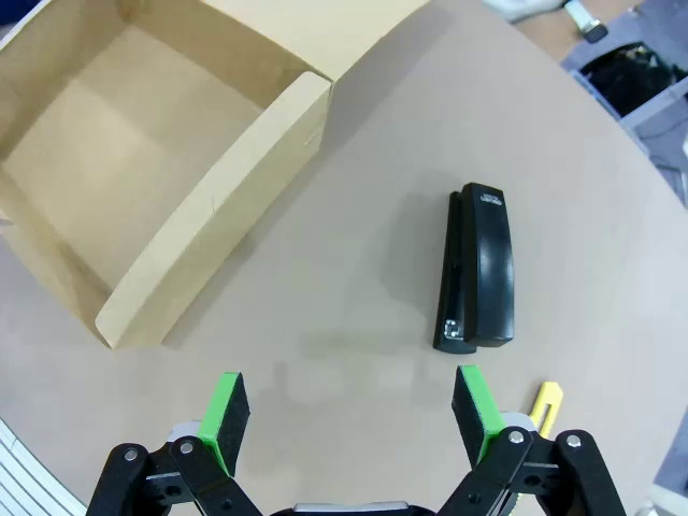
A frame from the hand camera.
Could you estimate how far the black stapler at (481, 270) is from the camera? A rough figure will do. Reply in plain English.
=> 23 cm from the camera.
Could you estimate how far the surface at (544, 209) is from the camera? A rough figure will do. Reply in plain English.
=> 30 cm from the camera.
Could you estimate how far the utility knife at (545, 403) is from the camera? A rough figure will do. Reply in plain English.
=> 26 cm from the camera.
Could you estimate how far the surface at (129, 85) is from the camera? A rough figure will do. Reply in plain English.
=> 26 cm from the camera.
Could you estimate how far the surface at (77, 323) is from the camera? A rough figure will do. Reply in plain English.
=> 23 cm from the camera.
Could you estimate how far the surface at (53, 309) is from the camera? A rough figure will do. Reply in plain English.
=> 23 cm from the camera.
